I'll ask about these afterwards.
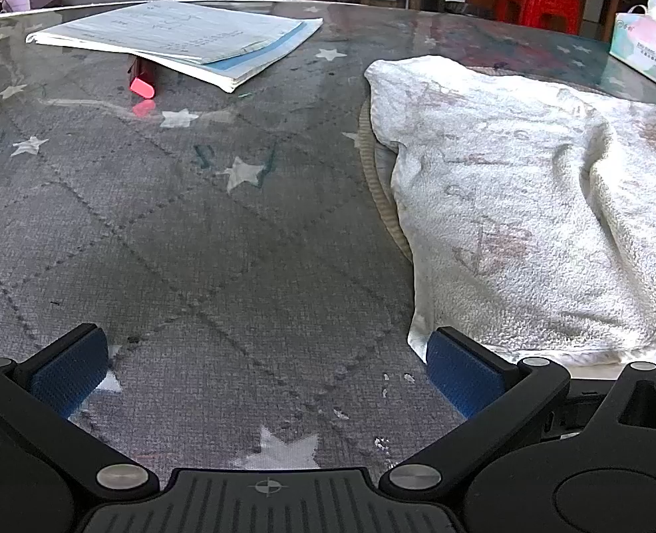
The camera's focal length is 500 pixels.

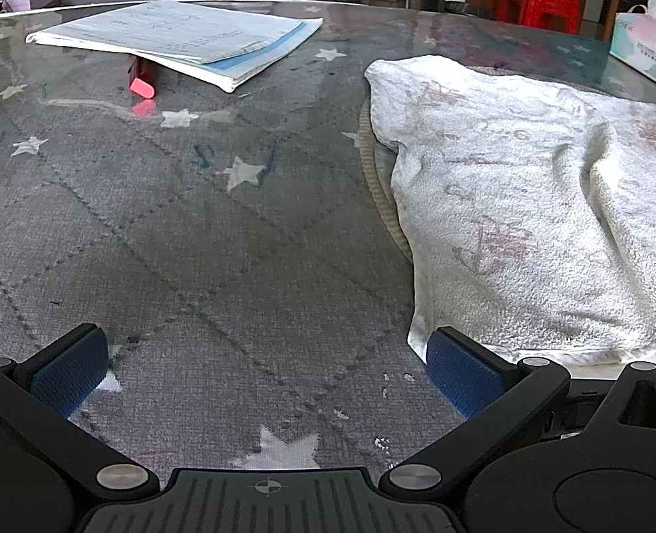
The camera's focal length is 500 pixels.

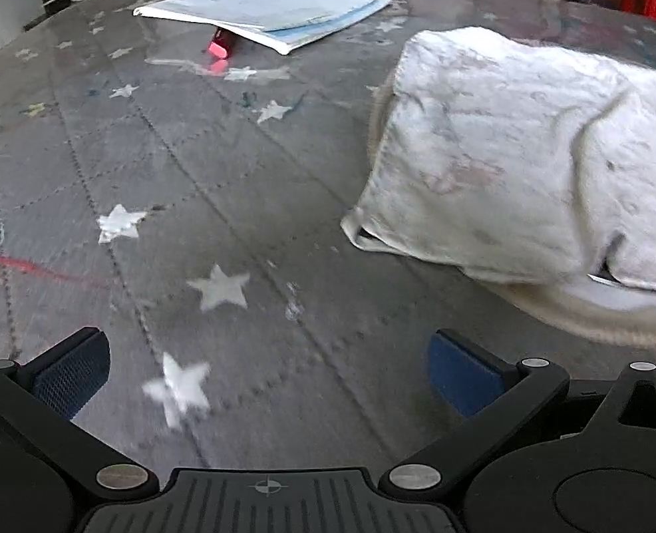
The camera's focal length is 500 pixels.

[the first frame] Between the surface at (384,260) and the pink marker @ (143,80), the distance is 201 mm.
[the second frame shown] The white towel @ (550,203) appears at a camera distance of 250 mm.
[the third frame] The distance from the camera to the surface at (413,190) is 244 mm.
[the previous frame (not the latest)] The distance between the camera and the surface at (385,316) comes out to 184 mm.
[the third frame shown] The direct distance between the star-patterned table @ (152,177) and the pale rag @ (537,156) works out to 220 mm.
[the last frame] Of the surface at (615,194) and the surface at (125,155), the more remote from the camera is the surface at (125,155).
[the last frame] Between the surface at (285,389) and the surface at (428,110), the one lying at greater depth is the surface at (428,110).
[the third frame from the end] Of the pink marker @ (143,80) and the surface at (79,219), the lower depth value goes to the surface at (79,219).
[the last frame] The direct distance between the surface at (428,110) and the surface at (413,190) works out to 85 mm.
